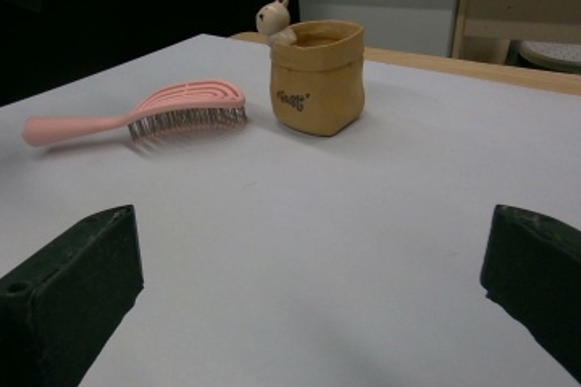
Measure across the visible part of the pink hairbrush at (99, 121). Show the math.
Real span ≈ 22.1 cm
Edges: (22, 134), (244, 99)
Span in pixels = √((244 - 22)² + (134 - 99)²) = 225 px
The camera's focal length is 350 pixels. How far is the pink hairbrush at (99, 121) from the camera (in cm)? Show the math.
Distance from the camera = focal length × real span / span in pixels = 350 × 22.1 / 225 = 34.4 cm
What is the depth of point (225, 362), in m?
0.162
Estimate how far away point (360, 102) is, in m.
0.307
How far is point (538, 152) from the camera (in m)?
0.245
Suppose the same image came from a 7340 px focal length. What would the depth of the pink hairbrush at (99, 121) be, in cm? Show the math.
Distance from the camera = focal length × real span / span in pixels = 7340 × 22.1 / 225 = 721.0 cm
